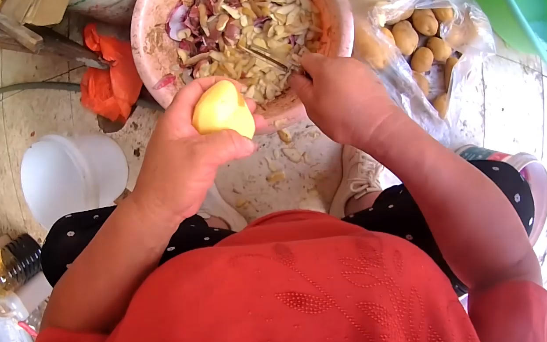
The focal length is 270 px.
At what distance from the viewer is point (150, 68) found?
0.436m

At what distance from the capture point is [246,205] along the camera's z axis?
0.661 metres

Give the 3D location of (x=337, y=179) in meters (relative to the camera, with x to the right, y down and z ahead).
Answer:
(0.157, 0.019, 0.654)

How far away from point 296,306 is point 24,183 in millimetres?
662

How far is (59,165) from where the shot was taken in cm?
42.8

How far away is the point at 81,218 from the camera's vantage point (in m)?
0.285

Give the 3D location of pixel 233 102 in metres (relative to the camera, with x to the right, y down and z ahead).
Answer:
(-0.031, -0.055, 0.211)

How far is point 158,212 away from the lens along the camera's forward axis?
0.632 feet

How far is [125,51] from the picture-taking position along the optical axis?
0.528 m

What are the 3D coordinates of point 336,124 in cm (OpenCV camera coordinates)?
(5.7, -4.2, 23.7)

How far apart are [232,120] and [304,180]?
1.507 feet

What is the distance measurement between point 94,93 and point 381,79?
68.9cm

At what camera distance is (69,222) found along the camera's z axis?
270mm

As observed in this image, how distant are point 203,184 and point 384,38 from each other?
19.12 inches

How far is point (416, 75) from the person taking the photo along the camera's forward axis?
1.742 feet

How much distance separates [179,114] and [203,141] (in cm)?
3.4

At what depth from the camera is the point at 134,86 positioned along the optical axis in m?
0.555
